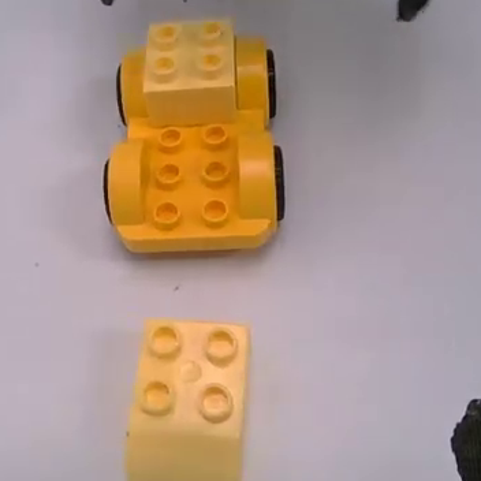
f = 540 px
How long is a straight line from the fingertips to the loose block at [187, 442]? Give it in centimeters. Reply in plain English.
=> The straight-line distance between the gripper tips and the loose block at [187, 442] is 5.5 centimeters.
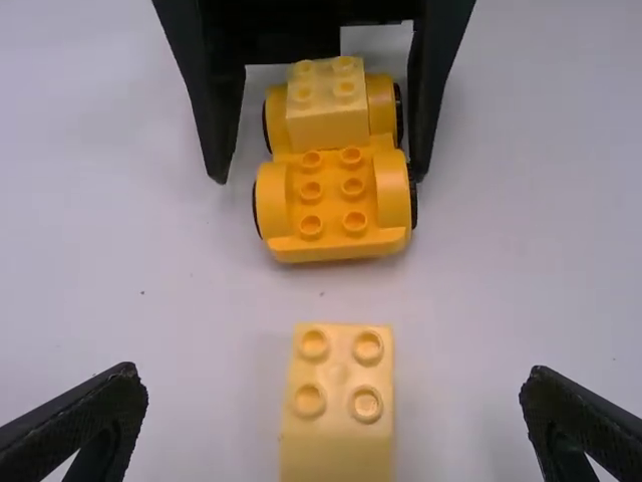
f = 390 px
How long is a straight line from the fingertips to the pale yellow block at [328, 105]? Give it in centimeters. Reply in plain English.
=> The straight-line distance between the gripper tips and the pale yellow block at [328, 105] is 10.4 centimeters.
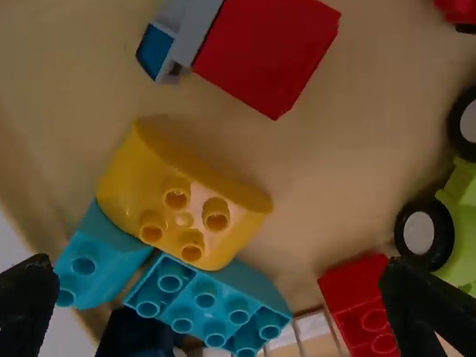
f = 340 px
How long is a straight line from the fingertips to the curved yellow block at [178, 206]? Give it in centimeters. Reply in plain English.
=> The straight-line distance between the gripper tips and the curved yellow block at [178, 206] is 3.2 centimeters.
